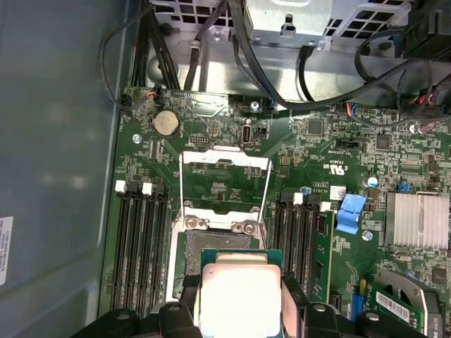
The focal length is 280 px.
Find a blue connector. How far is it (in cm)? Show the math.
Pixel: (349, 211)
Opposite edges: (345, 231), (355, 194)
Size in pixels = sqrt((355 - 345)**2 + (231 - 194)**2) = 38 px
Actual size ~ 3.1 cm
Depth = focal length * actual size / size in pixels = 280 * 3.1 / 38 = 22.8 cm
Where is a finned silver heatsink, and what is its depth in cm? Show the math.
Pixel: (417, 217)
Opposite edges: (416, 246), (419, 194)
Size in pixels = sqrt((419 - 416)**2 + (246 - 194)**2) = 52 px
Actual size ~ 4.1 cm
Depth = focal length * actual size / size in pixels = 280 * 4.1 / 52 = 22.1 cm
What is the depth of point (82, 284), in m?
0.20
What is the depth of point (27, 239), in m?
0.14
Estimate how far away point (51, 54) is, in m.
0.14
